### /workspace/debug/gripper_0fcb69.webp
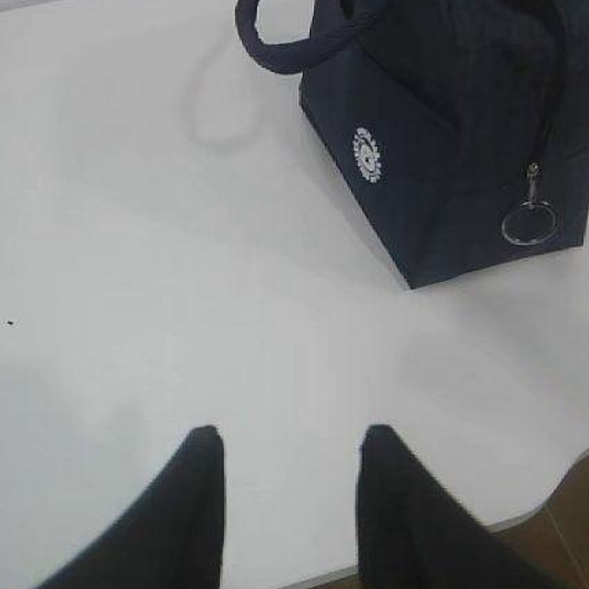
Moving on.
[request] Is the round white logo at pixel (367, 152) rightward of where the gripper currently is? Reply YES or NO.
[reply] YES
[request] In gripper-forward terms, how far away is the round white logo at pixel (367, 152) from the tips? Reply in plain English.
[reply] It's 0.332 metres.
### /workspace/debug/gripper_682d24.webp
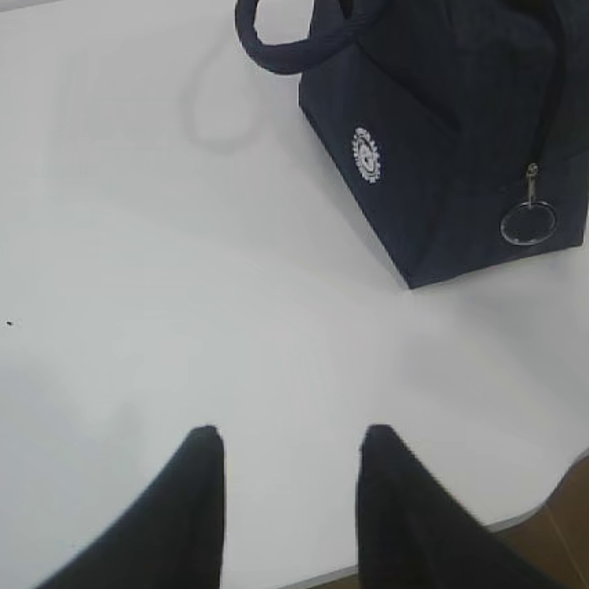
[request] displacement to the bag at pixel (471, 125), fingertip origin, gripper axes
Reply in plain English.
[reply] It's 0.093 metres to the right, 0.030 metres up and 0.248 metres forward.
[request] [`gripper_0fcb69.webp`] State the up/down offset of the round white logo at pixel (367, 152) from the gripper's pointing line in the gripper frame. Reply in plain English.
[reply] The round white logo at pixel (367, 152) is 0.003 metres up.
